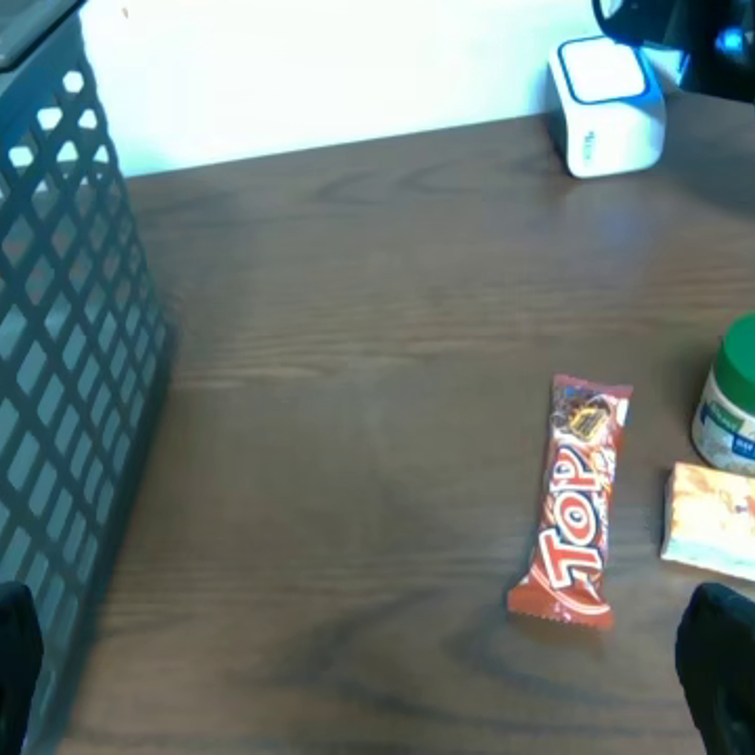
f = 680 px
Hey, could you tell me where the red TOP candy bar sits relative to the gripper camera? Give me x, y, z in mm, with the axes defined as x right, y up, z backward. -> 107, -116, -363
